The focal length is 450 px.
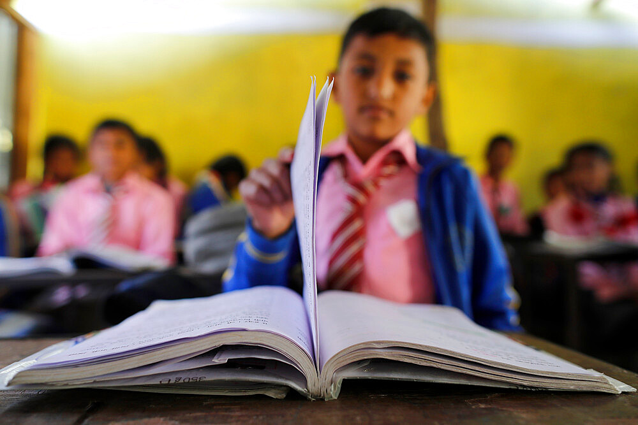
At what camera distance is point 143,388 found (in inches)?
12.9

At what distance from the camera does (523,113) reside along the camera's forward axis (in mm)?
4875

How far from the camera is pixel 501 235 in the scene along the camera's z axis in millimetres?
2854

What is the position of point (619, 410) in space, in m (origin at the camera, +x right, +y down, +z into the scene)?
(0.21, 0.14, 0.31)

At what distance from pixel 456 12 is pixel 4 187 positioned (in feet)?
15.6

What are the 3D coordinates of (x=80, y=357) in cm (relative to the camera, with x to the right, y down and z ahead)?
(-17, 11, 32)

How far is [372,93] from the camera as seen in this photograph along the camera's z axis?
836 mm

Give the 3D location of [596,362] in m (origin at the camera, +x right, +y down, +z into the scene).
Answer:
(0.28, 0.15, 0.45)

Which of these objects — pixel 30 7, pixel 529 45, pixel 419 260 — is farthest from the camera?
pixel 529 45

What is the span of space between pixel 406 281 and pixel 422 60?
17.4 inches

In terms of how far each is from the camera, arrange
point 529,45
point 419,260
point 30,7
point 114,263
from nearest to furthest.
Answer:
point 419,260
point 114,263
point 30,7
point 529,45

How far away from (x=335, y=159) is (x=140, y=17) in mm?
4467

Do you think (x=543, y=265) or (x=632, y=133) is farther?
(x=632, y=133)

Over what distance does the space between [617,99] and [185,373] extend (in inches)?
233

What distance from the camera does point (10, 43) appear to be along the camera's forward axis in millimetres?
4027

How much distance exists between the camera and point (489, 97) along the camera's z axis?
15.9ft

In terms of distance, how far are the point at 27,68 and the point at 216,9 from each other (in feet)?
6.22

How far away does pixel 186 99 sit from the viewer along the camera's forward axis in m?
4.57

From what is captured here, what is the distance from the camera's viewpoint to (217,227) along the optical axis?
139 cm

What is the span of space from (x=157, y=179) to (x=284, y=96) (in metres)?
1.62

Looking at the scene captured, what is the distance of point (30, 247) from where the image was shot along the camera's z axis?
2699mm

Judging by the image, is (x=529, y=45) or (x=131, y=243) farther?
(x=529, y=45)

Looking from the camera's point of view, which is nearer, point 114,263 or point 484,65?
point 114,263
